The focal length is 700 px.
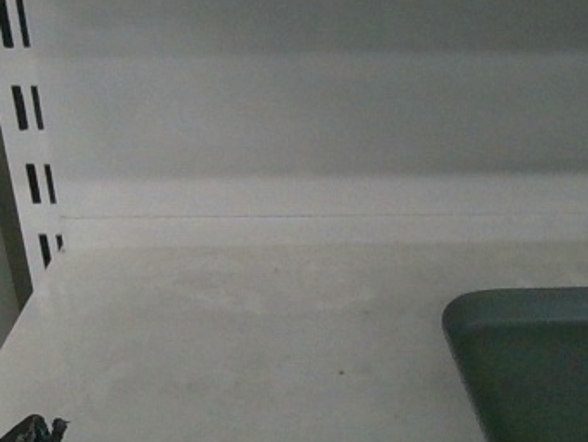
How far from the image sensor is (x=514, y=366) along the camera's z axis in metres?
0.337

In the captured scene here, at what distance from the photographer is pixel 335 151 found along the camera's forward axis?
0.439 meters

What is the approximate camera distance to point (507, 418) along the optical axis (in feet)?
0.994

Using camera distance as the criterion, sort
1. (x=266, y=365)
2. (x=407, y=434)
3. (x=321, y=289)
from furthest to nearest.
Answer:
(x=321, y=289), (x=266, y=365), (x=407, y=434)

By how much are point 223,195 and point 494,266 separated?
0.578 feet

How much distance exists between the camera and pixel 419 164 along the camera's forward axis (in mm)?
444

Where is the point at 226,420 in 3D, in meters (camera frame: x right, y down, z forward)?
(-0.031, 0.091, 0.310)

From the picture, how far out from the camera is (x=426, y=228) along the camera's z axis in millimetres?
460

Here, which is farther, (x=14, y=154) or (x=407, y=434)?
(x=14, y=154)

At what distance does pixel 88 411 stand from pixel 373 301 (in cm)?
16.9

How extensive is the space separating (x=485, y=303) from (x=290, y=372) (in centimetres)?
11.0

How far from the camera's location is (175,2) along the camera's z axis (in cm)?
40.5

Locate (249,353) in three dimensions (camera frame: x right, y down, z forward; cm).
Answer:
(-2.4, 6.8, 35.5)

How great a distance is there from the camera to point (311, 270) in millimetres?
433

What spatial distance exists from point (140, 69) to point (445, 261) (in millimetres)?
221

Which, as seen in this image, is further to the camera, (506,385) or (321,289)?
(321,289)

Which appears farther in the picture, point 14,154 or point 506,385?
point 14,154

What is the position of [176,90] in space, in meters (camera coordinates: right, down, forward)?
(-0.071, -0.078, 0.424)

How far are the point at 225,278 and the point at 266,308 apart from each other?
42 mm

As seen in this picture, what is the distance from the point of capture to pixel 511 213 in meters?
0.459

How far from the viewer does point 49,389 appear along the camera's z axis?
332 mm

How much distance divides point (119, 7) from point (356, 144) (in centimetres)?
16.0

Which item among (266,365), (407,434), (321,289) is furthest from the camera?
(321,289)
